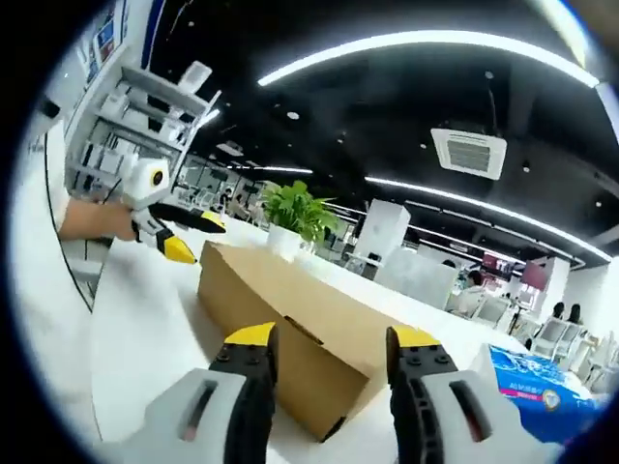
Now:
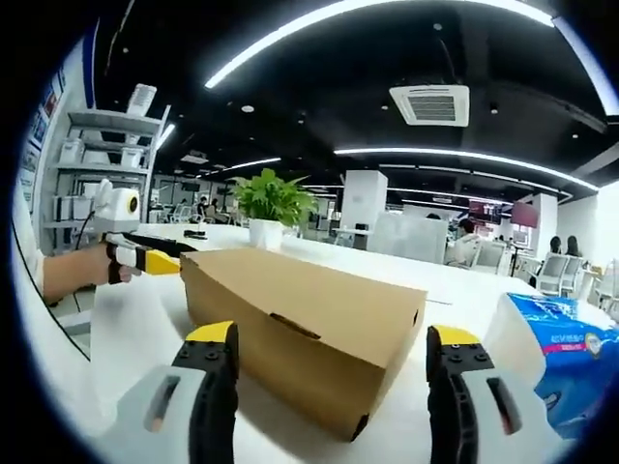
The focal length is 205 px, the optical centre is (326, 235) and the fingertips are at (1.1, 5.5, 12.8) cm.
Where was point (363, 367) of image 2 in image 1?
[350, 374]
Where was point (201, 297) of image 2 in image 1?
[215, 285]
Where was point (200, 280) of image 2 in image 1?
[221, 270]
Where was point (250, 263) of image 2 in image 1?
[266, 266]
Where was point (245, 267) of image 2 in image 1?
[260, 268]
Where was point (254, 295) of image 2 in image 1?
[270, 296]
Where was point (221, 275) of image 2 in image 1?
[241, 270]
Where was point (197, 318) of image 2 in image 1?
[207, 303]
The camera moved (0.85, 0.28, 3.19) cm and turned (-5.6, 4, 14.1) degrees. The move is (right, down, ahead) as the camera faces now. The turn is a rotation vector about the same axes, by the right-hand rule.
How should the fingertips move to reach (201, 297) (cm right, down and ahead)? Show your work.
Same point in image 1: (215, 285)
Lens distortion: too large to triangulate
Estimated depth ≈ 18.6 cm
Right of the camera ≈ -13.7 cm
Down from the camera ≈ 6.8 cm
From the fingertips = (right, down, depth) - fingertips = (-13.7, 6.8, 18.6) - (1.1, 5.5, 12.8) = (-14.8, 1.3, 5.8) cm
Is that point where the fingertips would close? no
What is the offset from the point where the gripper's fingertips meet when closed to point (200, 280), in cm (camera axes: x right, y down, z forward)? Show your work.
Same point in image 1: (221, 270)
Lens distortion: too large to triangulate
Estimated depth ≈ 18.2 cm
Right of the camera ≈ -13.3 cm
Down from the camera ≈ 4.8 cm
From the fingertips = (right, down, depth) - fingertips = (-13.3, 4.8, 18.2) - (1.1, 5.5, 12.8) = (-14.4, -0.7, 5.4) cm
Is that point where the fingertips would close? no
